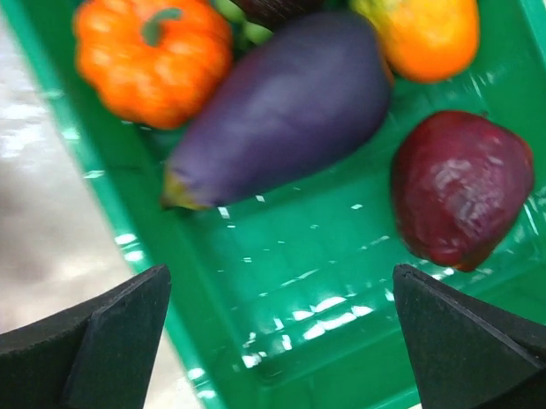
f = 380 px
Does the orange pumpkin @ 153,57 sit on the left-hand side of the gripper in this picture?
Yes
What's the approach distance from the fingertips to the orange pumpkin @ 153,57? No need to be exact.
4 inches
Hey, is the hand aimed at the tray @ 280,260 to within about 2 inches?
No
What distance along the pointing axis separates the jaws from the tray @ 280,260? No need to be exact.
3 inches
